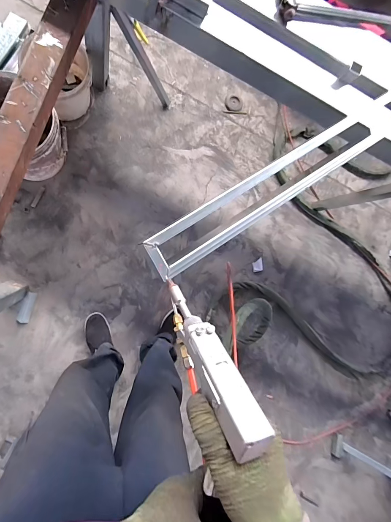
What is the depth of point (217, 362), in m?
0.323
